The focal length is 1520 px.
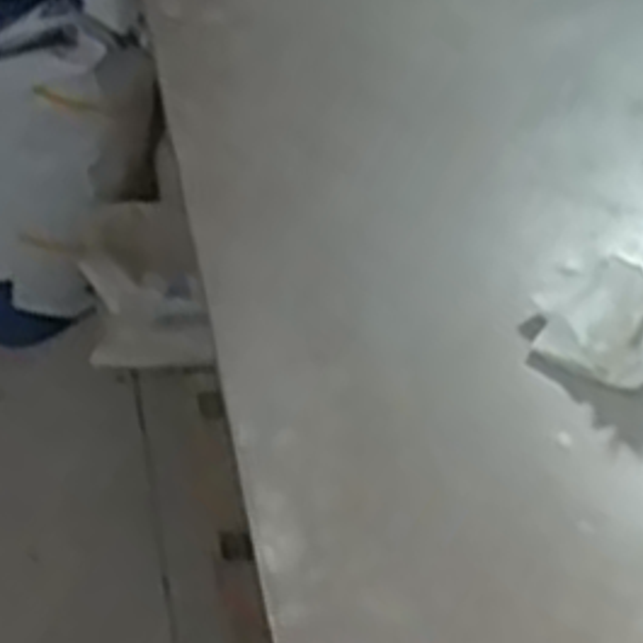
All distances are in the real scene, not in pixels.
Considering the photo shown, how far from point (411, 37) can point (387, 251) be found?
0.635 feet

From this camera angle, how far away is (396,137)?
3.158 feet

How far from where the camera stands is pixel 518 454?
2.619ft

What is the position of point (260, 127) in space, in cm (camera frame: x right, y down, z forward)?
(-3.9, -12.1, 97.1)

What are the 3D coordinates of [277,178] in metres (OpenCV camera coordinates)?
(-0.027, -0.086, 0.936)

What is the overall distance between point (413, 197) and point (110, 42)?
725 mm

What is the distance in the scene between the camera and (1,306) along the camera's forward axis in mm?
1680

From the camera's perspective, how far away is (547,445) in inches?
31.58

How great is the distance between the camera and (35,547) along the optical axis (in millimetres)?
1595

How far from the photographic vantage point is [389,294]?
2.844ft

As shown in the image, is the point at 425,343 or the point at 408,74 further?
the point at 408,74

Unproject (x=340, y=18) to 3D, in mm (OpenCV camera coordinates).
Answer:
(11, -199, 1038)

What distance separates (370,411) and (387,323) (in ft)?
0.20

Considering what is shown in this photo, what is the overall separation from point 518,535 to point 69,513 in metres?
0.93

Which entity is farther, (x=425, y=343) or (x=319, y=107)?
(x=319, y=107)

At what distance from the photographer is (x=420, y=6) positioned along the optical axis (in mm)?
1043

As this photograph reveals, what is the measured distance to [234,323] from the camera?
842 mm

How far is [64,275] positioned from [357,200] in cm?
80.9

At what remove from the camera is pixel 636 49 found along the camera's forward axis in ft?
3.35

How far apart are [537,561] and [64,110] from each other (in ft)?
3.15
